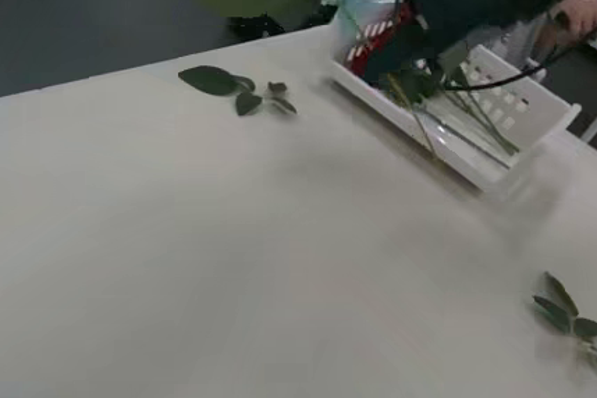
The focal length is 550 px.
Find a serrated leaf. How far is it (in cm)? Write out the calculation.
Position in the image: (555, 316)
Edges: (535, 296), (569, 327)
Size in pixels = sqrt((569 - 535)^2 + (327 - 296)^2) = 46 px
Real size ≈ 5.2 cm
Depth = focal length * real size / size in pixels = 550 * 5.2 / 46 = 62.2 cm
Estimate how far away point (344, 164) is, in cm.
70.2
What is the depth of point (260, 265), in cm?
51.5
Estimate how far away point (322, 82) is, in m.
0.852
